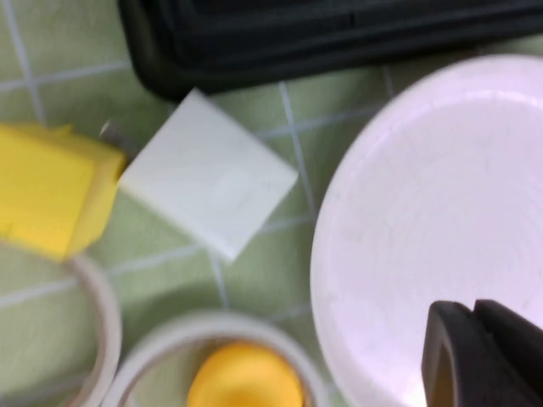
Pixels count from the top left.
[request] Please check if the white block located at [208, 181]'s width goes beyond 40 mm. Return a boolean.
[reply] true
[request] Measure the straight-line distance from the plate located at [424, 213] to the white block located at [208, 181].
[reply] 11.1 cm
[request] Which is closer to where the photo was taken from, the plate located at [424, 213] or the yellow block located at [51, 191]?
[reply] the yellow block
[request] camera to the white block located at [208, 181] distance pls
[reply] 21.7 cm
